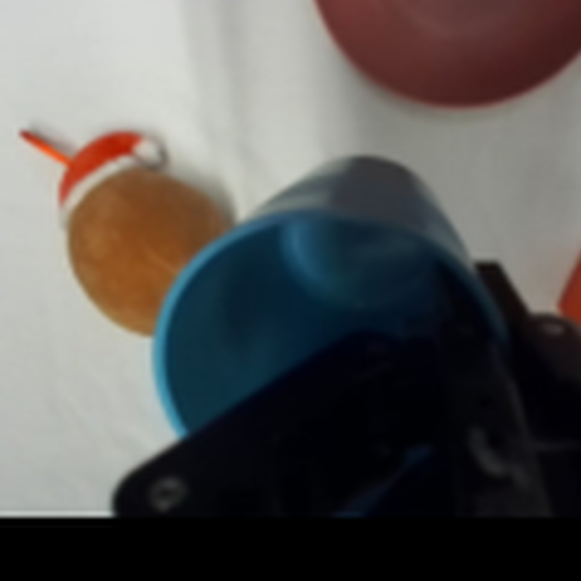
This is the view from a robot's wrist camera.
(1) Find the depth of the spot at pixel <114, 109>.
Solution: Approximately 42.8 cm.
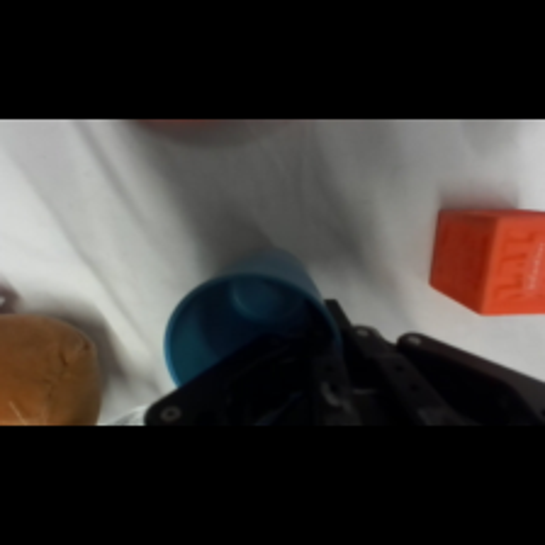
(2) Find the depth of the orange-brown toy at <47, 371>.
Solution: Approximately 16.4 cm.
